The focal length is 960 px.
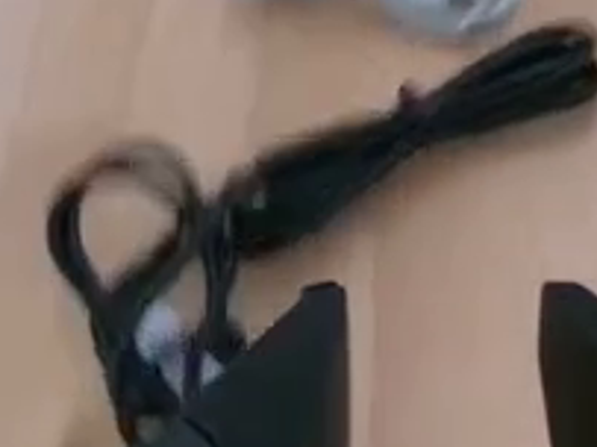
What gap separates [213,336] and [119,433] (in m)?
0.041

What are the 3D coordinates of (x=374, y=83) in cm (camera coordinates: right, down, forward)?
(2.9, -5.2, 34.9)

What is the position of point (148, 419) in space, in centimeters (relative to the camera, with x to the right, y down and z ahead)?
(-4.4, 5.8, 29.1)

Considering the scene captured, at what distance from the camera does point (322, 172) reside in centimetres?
31.3

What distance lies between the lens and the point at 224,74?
363 millimetres

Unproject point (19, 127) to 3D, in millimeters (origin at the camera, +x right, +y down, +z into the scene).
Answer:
(-105, -37, 367)

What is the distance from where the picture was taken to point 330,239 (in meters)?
0.318

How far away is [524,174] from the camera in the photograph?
318 millimetres

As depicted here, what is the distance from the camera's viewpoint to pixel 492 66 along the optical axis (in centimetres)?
32.1

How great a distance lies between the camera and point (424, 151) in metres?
0.329

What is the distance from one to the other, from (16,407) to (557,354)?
0.242 meters

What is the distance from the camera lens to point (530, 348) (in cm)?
28.7

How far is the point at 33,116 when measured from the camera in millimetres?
368

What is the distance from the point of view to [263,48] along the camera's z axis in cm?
36.6

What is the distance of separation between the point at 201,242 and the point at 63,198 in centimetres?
6.0

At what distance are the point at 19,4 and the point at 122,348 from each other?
0.581ft
